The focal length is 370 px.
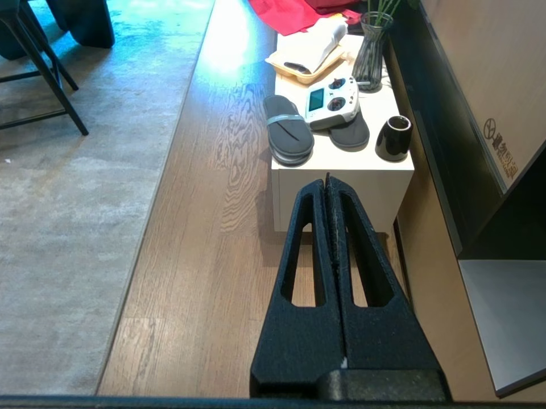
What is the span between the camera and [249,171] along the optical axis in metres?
1.51

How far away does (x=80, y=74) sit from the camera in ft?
6.39

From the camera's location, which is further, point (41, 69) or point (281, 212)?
point (41, 69)

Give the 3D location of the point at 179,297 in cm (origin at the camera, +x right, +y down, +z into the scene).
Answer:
(-29.6, 29.5, 118.5)

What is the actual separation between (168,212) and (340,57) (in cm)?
83.9

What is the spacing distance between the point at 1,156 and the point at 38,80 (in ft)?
1.80

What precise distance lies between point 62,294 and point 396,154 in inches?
43.67

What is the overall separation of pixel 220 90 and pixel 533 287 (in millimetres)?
1564

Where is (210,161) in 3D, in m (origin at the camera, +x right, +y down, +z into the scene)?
(-0.260, -0.183, 1.548)

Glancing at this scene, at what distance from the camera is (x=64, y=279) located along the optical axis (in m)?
1.23

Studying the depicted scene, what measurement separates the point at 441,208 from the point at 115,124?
144.8 cm

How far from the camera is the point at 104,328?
1133 millimetres

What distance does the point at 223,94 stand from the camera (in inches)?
71.91

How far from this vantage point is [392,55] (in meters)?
1.28

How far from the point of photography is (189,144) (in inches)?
63.53

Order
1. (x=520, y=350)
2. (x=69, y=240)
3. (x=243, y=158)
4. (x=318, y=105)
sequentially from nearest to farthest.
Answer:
(x=520, y=350), (x=318, y=105), (x=69, y=240), (x=243, y=158)

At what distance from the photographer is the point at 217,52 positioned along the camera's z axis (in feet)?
6.73

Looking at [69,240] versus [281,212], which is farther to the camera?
[69,240]

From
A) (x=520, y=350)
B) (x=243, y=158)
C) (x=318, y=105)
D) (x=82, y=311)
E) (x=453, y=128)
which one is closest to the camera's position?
(x=520, y=350)

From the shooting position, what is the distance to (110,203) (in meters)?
1.43

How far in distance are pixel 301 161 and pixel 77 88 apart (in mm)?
1452

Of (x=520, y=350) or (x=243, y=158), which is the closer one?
(x=520, y=350)

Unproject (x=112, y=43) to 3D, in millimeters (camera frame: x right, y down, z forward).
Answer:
(-894, -903, 2091)
